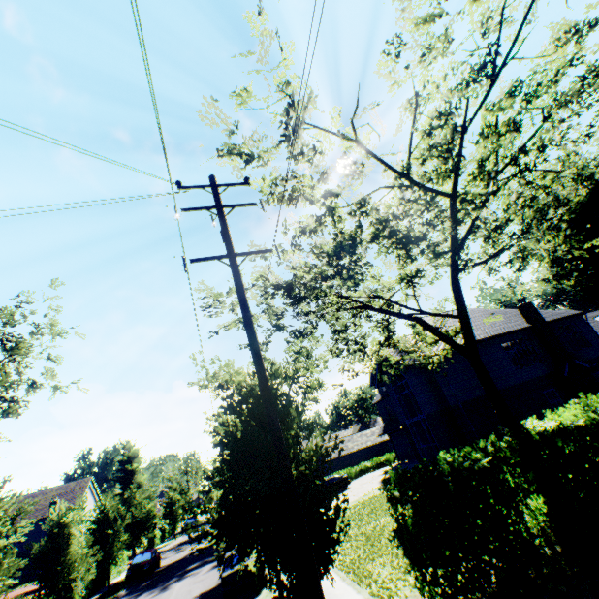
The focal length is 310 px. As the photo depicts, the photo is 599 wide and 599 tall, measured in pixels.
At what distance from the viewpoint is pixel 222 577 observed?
516 inches

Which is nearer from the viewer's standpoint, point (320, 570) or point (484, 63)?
point (320, 570)

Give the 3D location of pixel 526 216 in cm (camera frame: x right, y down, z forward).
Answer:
(716, -262, 985)

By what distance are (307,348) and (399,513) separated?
36600mm

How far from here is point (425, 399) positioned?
778 inches

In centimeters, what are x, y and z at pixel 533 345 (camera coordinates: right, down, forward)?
(1714, 337, 2283)

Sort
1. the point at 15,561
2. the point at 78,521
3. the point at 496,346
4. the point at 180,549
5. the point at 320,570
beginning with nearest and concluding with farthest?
the point at 320,570, the point at 15,561, the point at 78,521, the point at 496,346, the point at 180,549

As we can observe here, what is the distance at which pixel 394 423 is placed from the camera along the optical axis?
34.6 meters

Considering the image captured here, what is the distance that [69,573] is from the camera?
55.9 ft

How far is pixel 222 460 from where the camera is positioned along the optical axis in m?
7.44

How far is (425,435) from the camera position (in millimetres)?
22521

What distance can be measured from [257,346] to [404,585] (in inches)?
370

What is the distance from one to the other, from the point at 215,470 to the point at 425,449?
1931 cm

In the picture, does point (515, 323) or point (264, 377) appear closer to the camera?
point (264, 377)

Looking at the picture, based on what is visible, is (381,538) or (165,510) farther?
(165,510)

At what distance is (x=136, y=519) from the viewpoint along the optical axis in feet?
95.6

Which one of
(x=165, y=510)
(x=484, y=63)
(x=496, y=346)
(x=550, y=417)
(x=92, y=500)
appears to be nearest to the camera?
(x=484, y=63)

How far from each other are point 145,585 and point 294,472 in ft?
81.1

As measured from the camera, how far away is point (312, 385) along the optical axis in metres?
40.0

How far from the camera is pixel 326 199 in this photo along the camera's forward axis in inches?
421

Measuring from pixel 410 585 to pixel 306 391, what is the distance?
3233 centimetres

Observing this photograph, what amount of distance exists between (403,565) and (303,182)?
13.9 metres

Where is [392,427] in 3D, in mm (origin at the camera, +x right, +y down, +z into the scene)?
(10207, 14184, 34269)
